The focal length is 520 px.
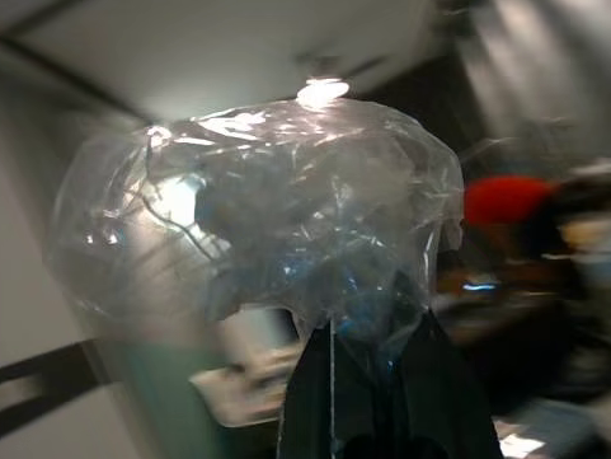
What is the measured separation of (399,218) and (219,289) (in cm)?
4.0

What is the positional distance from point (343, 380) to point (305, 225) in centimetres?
3.0

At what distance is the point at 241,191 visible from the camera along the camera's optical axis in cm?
10.6

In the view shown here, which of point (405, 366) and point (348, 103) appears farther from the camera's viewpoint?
point (348, 103)

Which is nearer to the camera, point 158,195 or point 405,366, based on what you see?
point 405,366

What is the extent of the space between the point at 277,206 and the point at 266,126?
2.7 centimetres

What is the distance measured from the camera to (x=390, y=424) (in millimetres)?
80

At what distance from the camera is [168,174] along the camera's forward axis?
115mm

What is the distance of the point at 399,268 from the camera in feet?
0.300

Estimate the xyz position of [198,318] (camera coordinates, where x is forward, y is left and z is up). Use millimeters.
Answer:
(112, 23, -19)

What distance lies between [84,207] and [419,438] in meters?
0.088

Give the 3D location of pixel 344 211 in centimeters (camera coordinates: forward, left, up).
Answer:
(9.7, -0.7, 0.3)

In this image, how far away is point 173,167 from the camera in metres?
0.115

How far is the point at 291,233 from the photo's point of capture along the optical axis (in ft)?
0.323

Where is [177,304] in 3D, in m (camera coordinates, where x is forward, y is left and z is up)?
(0.114, 0.028, -0.016)

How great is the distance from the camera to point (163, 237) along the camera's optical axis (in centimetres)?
11.3

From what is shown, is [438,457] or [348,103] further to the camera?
[348,103]

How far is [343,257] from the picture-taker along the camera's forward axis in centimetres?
9.2

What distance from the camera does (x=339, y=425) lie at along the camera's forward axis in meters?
0.076

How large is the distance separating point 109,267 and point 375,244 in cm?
6.2
